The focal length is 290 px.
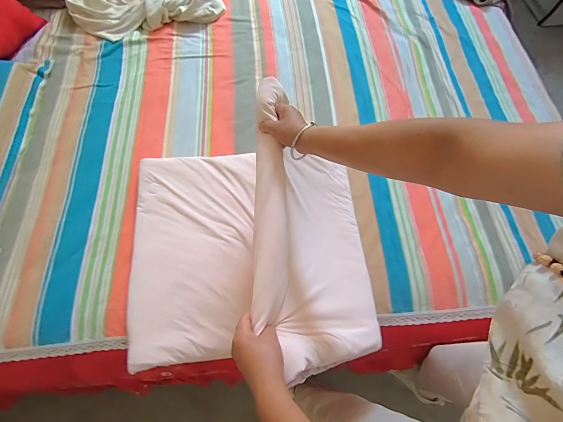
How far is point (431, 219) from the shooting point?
0.790 m

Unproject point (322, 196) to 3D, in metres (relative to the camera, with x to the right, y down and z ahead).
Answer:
(0.101, -0.035, 0.709)

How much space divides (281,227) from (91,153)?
2.344 feet

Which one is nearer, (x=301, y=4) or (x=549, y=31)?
(x=301, y=4)

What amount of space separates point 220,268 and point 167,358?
0.745 feet

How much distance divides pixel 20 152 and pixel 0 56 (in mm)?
342

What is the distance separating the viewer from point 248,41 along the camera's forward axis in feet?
3.595

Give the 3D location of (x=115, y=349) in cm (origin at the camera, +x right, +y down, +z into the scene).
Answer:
(-40.9, 34.3, 71.7)

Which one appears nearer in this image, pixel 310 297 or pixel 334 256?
pixel 310 297

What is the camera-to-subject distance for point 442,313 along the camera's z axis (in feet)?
2.434

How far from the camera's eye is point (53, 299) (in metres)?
0.738

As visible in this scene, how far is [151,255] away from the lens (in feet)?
2.399

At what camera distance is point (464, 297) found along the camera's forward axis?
75.1 cm

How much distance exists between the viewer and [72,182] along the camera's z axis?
84.9cm

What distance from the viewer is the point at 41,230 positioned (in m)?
0.798

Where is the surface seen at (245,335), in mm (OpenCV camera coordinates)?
(-53, 183, 427)

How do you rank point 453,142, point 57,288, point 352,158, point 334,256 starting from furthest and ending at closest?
point 57,288, point 334,256, point 352,158, point 453,142

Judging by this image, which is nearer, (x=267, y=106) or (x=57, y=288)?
(x=267, y=106)

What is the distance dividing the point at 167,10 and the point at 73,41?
35.5 centimetres

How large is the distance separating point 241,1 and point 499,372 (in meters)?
1.417

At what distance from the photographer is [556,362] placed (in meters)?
0.193

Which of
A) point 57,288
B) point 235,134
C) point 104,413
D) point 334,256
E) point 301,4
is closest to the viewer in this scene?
point 334,256

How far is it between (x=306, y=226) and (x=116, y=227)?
551mm
